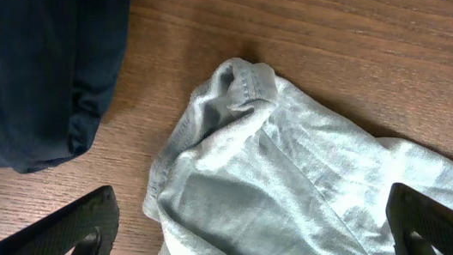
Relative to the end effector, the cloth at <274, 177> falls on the right.
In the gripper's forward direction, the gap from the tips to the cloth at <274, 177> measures 5.4 cm.
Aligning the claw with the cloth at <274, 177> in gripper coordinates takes 1.1 cm to the right and 3.8 cm down.
